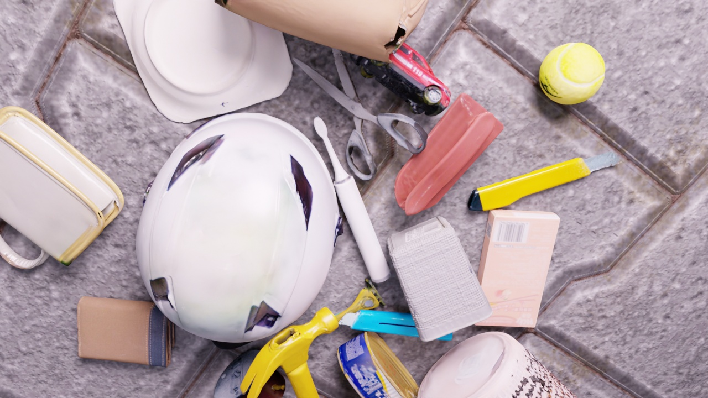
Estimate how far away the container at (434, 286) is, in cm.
60.8
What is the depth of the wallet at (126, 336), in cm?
65.2
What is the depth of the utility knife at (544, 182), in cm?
61.7
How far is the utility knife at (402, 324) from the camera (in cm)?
65.9
